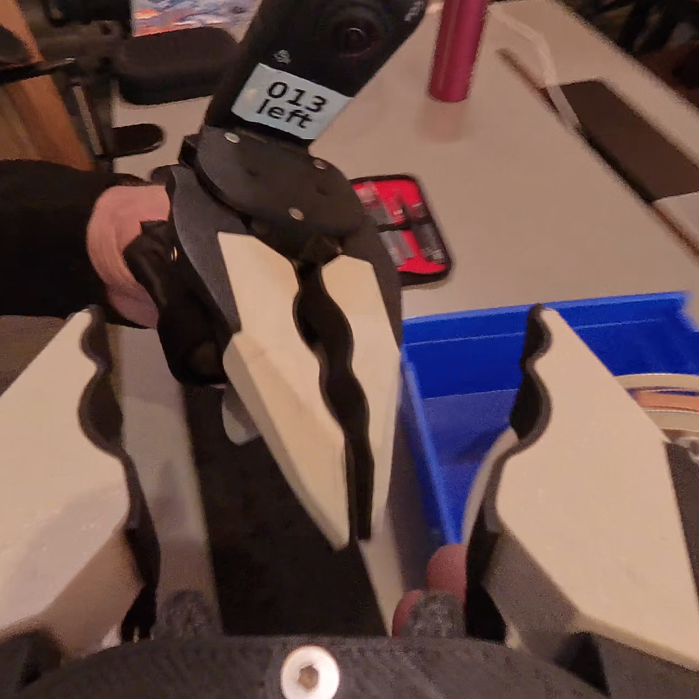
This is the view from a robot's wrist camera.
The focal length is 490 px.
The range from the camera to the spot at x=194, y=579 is 33 cm.
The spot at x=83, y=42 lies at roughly 275 cm from the camera.
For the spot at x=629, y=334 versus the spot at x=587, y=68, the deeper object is the spot at x=587, y=68.
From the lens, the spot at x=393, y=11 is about 15 cm away.
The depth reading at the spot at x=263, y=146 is 20 cm.
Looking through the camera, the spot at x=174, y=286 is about 17 cm away.
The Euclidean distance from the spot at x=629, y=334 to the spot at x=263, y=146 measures 32 cm.
